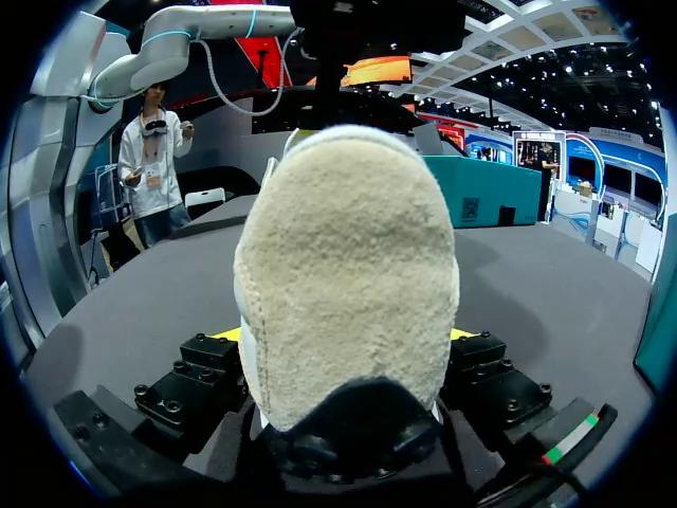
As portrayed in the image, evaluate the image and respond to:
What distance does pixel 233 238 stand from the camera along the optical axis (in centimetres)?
37.2

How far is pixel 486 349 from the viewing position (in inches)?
2.50

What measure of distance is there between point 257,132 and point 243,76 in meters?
1.576

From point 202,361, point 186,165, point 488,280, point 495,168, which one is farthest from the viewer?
point 186,165

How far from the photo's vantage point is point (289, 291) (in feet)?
0.167

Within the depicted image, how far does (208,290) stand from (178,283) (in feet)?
0.188

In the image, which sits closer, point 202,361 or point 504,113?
point 202,361

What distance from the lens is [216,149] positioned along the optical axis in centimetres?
224.0

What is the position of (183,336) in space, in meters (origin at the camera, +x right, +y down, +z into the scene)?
(-0.130, 0.076, 0.141)

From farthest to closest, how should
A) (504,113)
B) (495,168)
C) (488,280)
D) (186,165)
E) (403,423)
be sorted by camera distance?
1. (504,113)
2. (186,165)
3. (495,168)
4. (488,280)
5. (403,423)

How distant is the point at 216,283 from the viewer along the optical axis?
22.7cm

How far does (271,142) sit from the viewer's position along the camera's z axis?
7.591 ft

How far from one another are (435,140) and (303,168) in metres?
0.878

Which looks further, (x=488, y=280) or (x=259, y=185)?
(x=259, y=185)

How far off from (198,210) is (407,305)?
2.396m

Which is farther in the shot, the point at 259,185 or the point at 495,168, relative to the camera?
the point at 259,185

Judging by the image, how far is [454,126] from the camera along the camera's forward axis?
543.0 cm

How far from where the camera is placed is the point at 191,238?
0.383m

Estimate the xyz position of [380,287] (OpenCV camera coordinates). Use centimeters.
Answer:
(0.9, 1.0, 5.1)

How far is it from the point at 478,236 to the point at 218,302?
0.411 meters

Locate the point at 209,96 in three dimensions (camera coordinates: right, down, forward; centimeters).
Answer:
(-180.1, -203.4, 220.1)

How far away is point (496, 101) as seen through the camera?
4532 mm

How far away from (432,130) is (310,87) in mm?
2114
